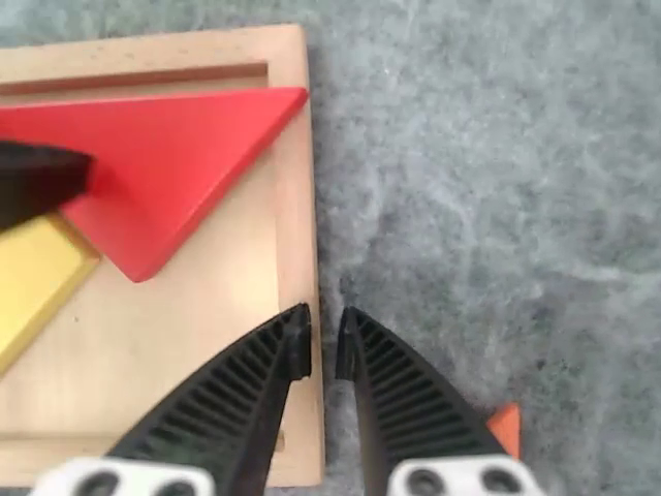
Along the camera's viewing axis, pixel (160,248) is 12.2 centimetres out.
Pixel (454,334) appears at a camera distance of 12.4 centimetres.
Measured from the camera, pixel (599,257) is 12.1 centimetres away.
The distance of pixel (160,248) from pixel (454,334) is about 8.1 centimetres.
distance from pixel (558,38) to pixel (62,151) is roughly 12.5 centimetres
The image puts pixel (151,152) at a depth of 11.8 centimetres.
